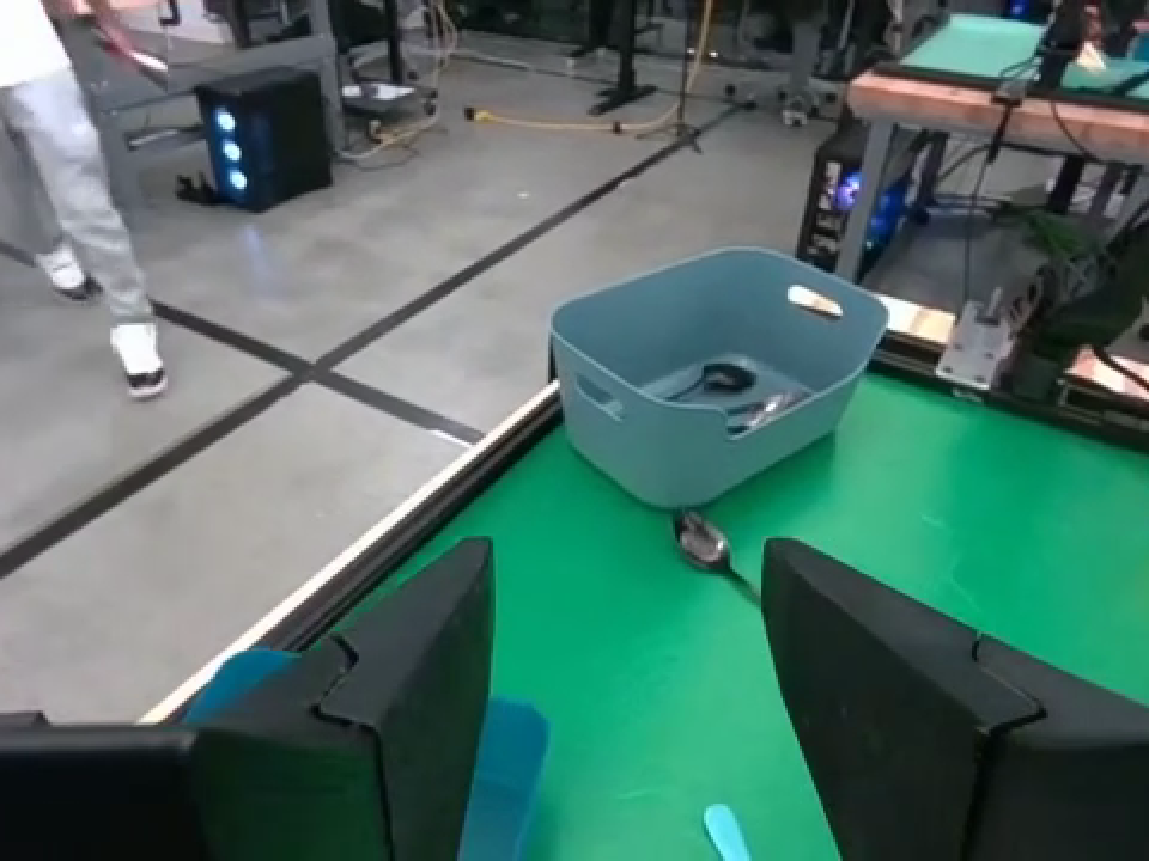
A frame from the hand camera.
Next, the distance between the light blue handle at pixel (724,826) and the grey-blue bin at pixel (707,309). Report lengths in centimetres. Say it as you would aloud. Forty-eight centimetres
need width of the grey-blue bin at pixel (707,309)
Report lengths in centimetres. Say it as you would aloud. Twenty-nine centimetres
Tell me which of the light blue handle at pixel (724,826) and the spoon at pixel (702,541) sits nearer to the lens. The light blue handle
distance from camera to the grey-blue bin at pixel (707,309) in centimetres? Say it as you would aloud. Seventy-six centimetres
